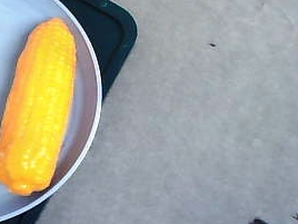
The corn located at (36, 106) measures 4.8 cm across.
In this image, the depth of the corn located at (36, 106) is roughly 36.0 cm.
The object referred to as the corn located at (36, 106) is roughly 13.9 cm long.
